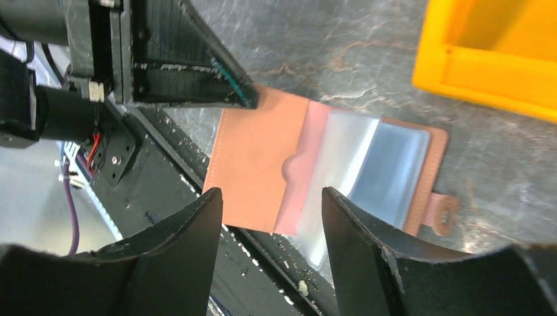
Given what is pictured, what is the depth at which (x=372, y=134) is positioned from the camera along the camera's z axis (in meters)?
0.201

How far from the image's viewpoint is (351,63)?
8.65 inches

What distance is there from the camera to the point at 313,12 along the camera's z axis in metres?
0.237

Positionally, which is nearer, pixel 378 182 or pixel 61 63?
pixel 378 182

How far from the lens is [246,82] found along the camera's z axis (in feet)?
0.614

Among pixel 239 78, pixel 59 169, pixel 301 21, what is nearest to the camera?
pixel 239 78

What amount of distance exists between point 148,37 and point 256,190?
0.119 meters

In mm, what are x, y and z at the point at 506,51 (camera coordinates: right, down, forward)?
(135, -63, 173)

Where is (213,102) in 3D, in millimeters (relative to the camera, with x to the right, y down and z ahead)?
(-42, -36, 187)

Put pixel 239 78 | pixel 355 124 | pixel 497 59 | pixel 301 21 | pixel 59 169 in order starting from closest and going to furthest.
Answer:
pixel 497 59 < pixel 239 78 < pixel 355 124 < pixel 301 21 < pixel 59 169

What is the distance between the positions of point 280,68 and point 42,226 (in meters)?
0.446

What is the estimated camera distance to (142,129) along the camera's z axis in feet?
1.095

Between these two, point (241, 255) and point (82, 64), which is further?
point (241, 255)

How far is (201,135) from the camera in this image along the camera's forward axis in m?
0.290

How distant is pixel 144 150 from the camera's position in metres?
0.329

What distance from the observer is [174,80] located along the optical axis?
0.573 ft

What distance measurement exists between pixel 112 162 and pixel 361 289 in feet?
1.131

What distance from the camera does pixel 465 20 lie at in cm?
17.6

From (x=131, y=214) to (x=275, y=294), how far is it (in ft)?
0.635

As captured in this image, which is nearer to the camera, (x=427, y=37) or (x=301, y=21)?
(x=427, y=37)

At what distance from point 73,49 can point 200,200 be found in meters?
0.100

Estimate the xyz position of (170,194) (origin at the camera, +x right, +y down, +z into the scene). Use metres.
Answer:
(-0.113, 0.038, 0.304)

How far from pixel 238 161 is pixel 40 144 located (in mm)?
422
